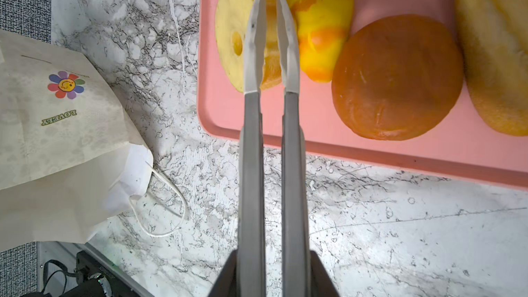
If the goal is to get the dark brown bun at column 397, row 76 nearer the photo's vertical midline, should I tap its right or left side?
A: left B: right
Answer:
B
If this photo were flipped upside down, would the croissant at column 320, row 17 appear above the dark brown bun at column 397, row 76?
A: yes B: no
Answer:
B
